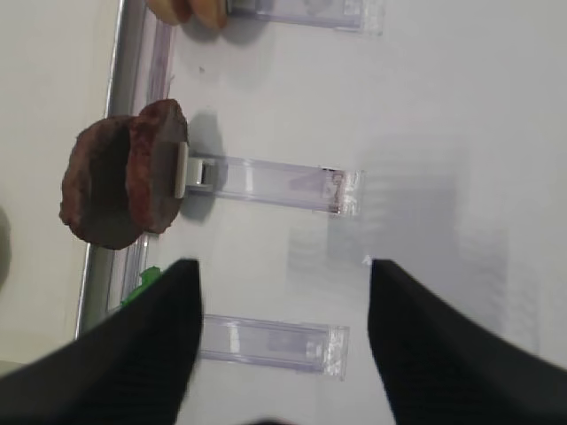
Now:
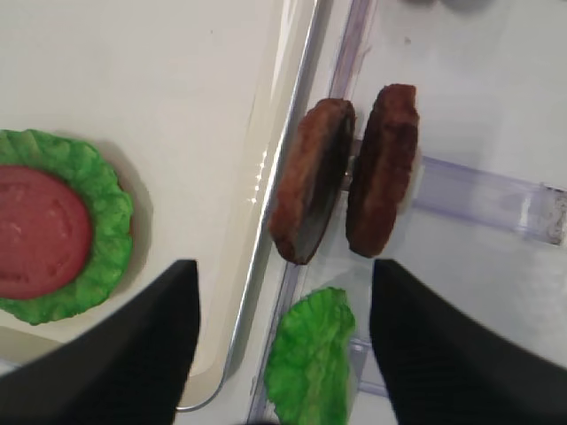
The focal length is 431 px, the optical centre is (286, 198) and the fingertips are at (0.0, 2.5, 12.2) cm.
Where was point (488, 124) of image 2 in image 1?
[271, 127]
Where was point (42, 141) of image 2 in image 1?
out of view
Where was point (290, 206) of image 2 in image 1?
[69, 194]
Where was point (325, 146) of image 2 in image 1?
[95, 148]
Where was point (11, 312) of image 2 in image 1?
out of view
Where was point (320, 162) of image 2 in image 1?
[90, 160]
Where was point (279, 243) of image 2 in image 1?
[70, 225]
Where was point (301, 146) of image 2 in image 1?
[74, 149]
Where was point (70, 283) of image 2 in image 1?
out of view
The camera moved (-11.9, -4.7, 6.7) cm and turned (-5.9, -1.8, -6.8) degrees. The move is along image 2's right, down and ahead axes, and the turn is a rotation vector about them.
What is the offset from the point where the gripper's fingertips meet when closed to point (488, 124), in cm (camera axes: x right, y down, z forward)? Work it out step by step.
Same point in image 1: (271, 127)
Lens distortion: small
Corrected for the turn = (271, 127) rotated by (5.9, 1.8, 6.8) degrees = (296, 80)
Shift in x = 296 - 488 = -192 px
Pixels from centre = 296 - 286 = 10 px
Depth = (focal length × move right - pixels from centre × move ahead) / shift = (431 × (-11.9) - 10 × 6.7) / (-192) = (-5128.9 - 67) / (-192) = -5195.9 / (-192) = 27.1 cm
Right of the camera = (x - centre x) × depth / focal length = (488 - 286) × 27.1 / 431 = 12.7 cm
Down from the camera = (y - centre y) × depth / focal length = (124 - 198) × 27.1 / 431 = -4.7 cm
Offset = (right, down, depth) - fingertips = (12.7, -4.7, 27.1) - (0.0, 2.5, 12.2) = (12.7, -7.2, 14.9) cm
Between the fingers? no
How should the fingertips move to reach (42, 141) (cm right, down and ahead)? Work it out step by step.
Same point in image 1: out of view, so can't triangulate
Depth by eye ≈ 26.2 cm
Right of the camera ≈ -14.6 cm
Down from the camera ≈ -3.5 cm
Offset = (right, down, depth) - fingertips = (-14.6, -3.5, 26.2) - (0.0, 2.5, 12.2) = (-14.6, -6.0, 14.0) cm
Between the fingers? no
